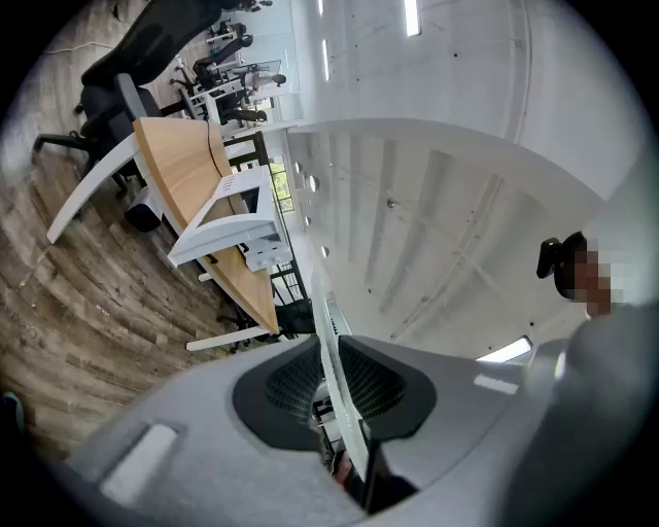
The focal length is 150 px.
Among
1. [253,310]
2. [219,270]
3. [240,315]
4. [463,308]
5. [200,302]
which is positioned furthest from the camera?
[463,308]

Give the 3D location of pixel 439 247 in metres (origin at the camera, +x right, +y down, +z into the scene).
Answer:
(1.901, -0.258, 2.421)

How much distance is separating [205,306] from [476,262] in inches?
135.98

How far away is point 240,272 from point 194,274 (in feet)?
3.435

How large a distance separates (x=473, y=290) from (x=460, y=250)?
68.7cm

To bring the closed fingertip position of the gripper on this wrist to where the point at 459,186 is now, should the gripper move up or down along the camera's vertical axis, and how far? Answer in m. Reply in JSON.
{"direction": "up", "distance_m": 1.145}

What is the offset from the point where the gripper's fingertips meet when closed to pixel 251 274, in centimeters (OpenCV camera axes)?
(-45.3, 1.5, 70.0)

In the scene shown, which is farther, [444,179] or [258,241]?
[444,179]

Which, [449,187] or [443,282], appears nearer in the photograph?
[449,187]

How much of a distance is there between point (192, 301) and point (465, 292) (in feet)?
11.864

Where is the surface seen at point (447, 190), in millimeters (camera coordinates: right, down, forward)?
(1785, -1100, 1946)

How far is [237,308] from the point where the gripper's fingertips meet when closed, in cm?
213.6

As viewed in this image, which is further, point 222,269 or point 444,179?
point 444,179

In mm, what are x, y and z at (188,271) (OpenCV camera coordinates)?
(-1310, 84, 1131)

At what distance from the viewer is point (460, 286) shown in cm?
217.7

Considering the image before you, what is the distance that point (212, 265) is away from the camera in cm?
45.0

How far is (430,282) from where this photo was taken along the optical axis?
280.8 cm

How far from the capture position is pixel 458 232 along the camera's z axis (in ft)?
6.499

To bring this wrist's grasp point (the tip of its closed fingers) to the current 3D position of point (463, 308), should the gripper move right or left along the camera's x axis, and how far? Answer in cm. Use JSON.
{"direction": "right", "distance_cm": 231.1}

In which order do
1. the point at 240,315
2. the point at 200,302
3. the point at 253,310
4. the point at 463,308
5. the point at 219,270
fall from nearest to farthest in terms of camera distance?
the point at 219,270
the point at 253,310
the point at 200,302
the point at 240,315
the point at 463,308

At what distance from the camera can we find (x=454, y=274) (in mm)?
2251

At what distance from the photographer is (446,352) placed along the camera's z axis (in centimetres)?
269.8

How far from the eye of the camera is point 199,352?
927mm

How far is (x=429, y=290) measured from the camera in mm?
2875

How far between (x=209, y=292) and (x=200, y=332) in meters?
0.477

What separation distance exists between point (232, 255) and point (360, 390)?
0.705m

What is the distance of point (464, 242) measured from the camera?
1.922 m
